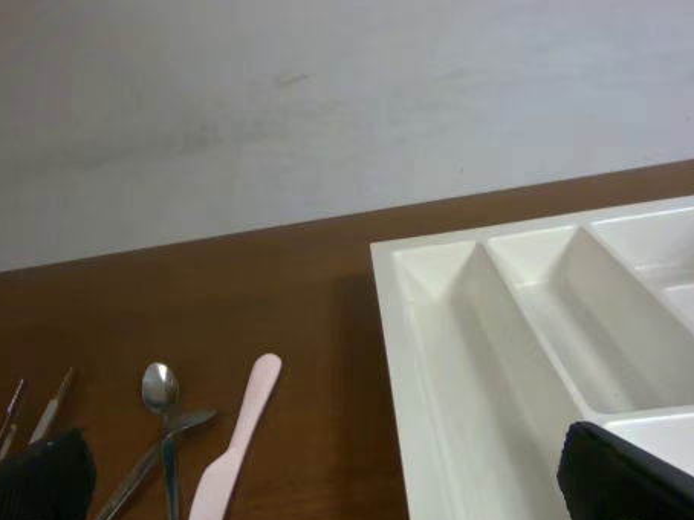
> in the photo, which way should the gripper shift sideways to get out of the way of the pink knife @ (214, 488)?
Right.
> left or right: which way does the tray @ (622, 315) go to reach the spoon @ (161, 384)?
Left.
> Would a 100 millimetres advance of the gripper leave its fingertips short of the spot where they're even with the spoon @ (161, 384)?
Yes.
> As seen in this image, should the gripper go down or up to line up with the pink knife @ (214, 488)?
Down.
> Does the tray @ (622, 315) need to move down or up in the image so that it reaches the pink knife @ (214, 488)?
Down.
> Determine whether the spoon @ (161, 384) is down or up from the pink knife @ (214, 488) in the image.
Up.
